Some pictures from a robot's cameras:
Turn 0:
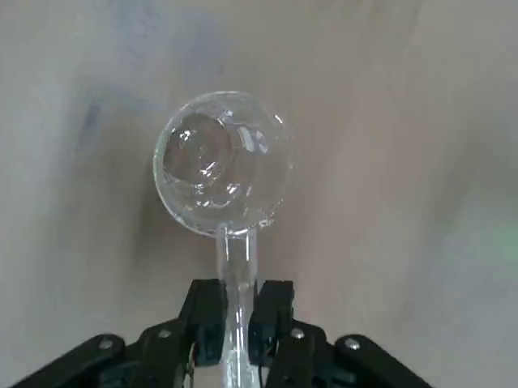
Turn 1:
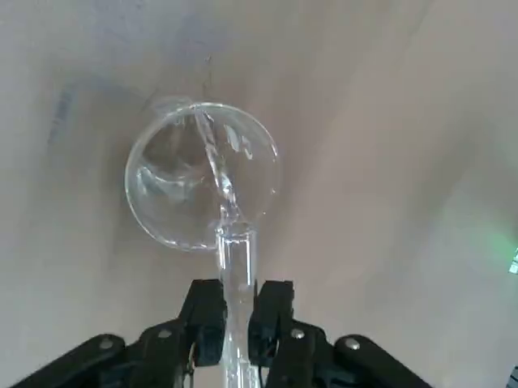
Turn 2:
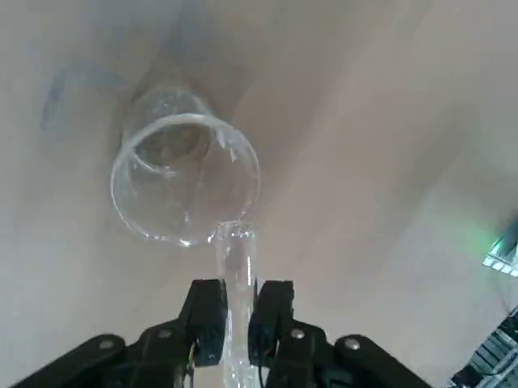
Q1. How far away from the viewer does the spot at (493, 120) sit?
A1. 36.9 cm

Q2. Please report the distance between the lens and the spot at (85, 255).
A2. 26.5 cm

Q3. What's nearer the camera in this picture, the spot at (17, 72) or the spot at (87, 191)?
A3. the spot at (17, 72)

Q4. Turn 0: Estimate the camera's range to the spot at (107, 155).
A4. 23.1 cm

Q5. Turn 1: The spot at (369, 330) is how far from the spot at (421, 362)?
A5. 16.7 cm

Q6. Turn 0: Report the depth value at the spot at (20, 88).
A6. 20.5 cm

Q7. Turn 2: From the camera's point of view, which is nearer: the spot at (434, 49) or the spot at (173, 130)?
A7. the spot at (173, 130)

